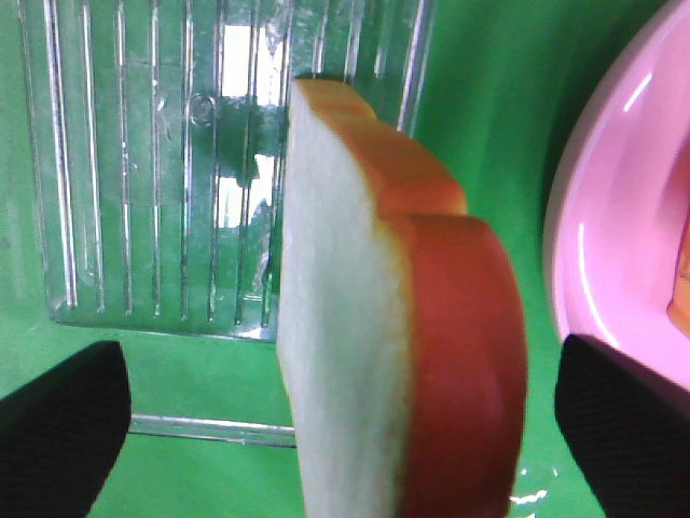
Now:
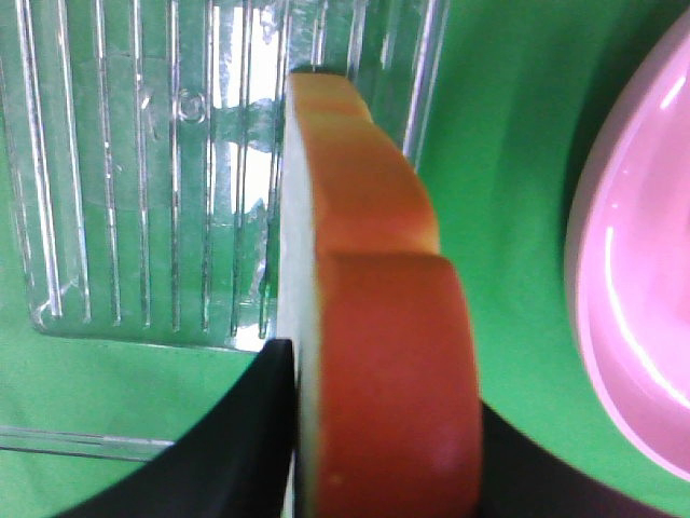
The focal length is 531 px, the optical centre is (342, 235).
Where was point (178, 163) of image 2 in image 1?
[189, 162]
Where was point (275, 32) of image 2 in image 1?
[279, 43]
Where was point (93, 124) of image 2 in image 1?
[112, 126]
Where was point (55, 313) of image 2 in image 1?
[71, 303]
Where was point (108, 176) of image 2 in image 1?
[124, 174]
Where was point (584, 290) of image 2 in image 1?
[560, 277]
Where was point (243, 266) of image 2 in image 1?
[247, 257]
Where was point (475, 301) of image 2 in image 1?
hidden
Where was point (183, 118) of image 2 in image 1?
[195, 120]
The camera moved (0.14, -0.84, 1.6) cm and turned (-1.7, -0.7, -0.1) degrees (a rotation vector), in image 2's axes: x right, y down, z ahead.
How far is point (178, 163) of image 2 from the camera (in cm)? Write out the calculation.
In image 1: (189, 162)
Lens distortion: small
With the camera's turn undone = (189, 162) rotated by (1.7, 0.7, 0.1) degrees = (195, 146)
Parallax in x = 195 - 178 = 17 px
Pixels from centre = 195 - 342 = -147 px
Depth = (focal length * move right - pixels from centre * move ahead) / parallax = (531 * 0.14 - (-147) * 1.6) / 17 = (74.34 - (-235.2)) / 17 = 309.54 / 17 = 18.2 cm
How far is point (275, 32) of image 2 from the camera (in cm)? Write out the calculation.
In image 1: (279, 43)
Lens distortion: small
With the camera's turn undone = (279, 43) rotated by (1.7, 0.7, 0.1) degrees = (285, 25)
Parallax in x = 285 - 275 = 10 px
Pixels from centre = 285 - 342 = -57 px
Depth = (focal length * move right - pixels from centre * move ahead) / parallax = (531 * 0.14 - (-57) * 1.6) / 10 = (74.34 - (-91.2)) / 10 = 165.54 / 10 = 16.6 cm
